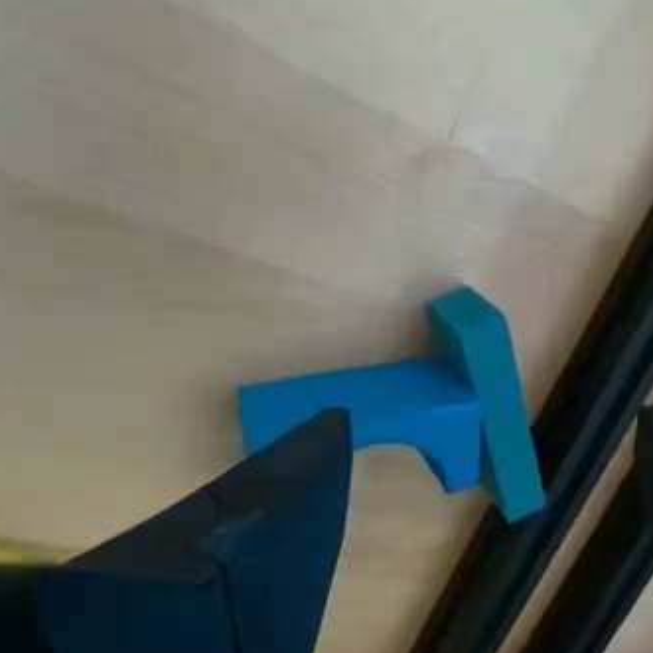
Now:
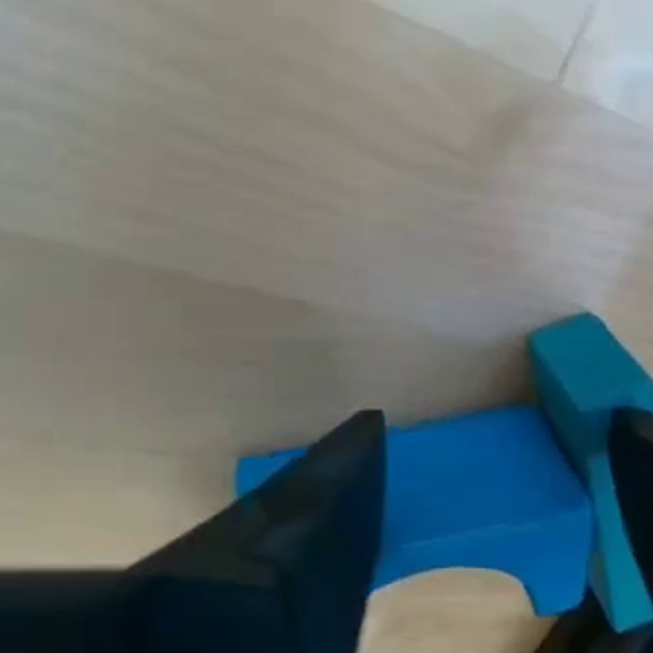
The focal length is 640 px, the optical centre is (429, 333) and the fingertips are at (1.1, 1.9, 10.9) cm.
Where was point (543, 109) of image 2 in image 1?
[441, 157]
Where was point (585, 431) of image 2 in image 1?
[469, 358]
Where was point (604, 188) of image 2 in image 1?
[478, 206]
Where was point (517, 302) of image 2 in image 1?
[422, 279]
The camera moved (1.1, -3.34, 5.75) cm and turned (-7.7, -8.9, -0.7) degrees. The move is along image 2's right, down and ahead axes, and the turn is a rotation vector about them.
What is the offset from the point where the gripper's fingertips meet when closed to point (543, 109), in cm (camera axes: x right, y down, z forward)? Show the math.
Match in image 1: (441, 157)
Lens distortion: small
Corrected for the turn = (441, 157) rotated by (7.7, 8.9, 0.7) degrees = (548, 57)
Disparity in y = 57 - 109 = -52 px
Pixels from centre = 57 - 333 = -276 px
Depth = (focal length · move down - pixels from centre · move ahead) / disparity = (640 · (-3.34) - (-276) · 5.75) / (-52) = (-2137.6 - (-1587)) / (-52) = -550.6 / (-52) = 10.6 cm
Right of the camera = (x - centre x) · depth / focal length = (543 - 429) · 10.6 / 640 = 1.9 cm
Down from the camera = (y - centre y) · depth / focal length = (109 - 333) · 10.6 / 640 = -3.7 cm
Offset = (right, down, depth) - fingertips = (1.9, -3.7, 10.6) - (1.1, 1.9, 10.9) = (0.8, -5.6, -0.3) cm
Between the fingers? no
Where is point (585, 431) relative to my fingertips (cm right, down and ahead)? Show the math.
Match in image 1: (469, 358)
Lens distortion: small
Corrected for the turn = (469, 358) rotated by (7.7, 8.9, 0.7) degrees = (571, 272)
Disparity in y = 272 - 431 = -159 px
Pixels from centre = 272 - 333 = -61 px
Depth = (focal length · move down - pixels from centre · move ahead) / disparity = (640 · (-3.34) - (-61) · 5.75) / (-159) = (-2137.6 - (-350.75)) / (-159) = -1786.85 / (-159) = 11.2 cm
Right of the camera = (x - centre x) · depth / focal length = (585 - 429) · 11.2 / 640 = 2.7 cm
Down from the camera = (y - centre y) · depth / focal length = (431 - 333) · 11.2 / 640 = 1.7 cm
Offset = (right, down, depth) - fingertips = (2.7, 1.7, 11.2) - (1.1, 1.9, 10.9) = (1.6, -0.2, 0.3) cm
Between the fingers? yes
